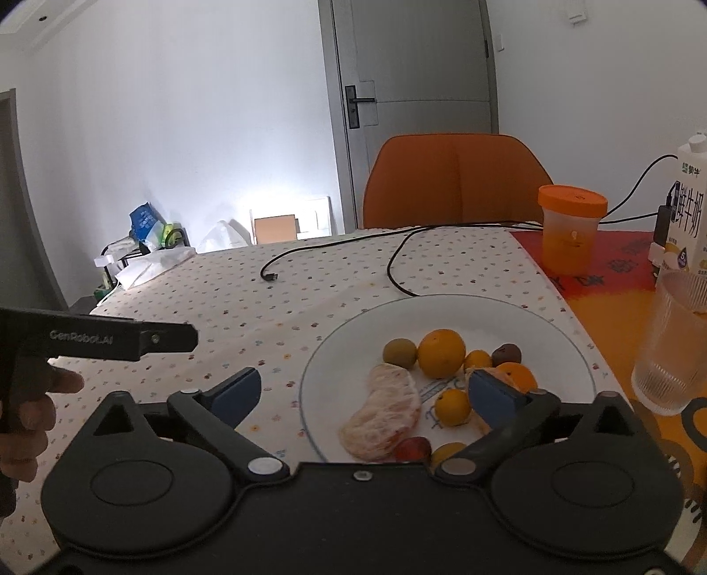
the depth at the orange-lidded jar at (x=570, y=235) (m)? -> roughly 0.35 m
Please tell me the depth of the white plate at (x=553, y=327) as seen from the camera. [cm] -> roughly 23 cm
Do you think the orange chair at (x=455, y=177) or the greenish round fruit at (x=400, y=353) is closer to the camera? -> the greenish round fruit
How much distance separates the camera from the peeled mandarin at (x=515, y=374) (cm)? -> roughly 20 cm
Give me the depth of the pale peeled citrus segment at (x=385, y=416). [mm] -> roughly 201 mm
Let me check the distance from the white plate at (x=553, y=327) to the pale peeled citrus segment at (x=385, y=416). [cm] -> roughly 15 cm
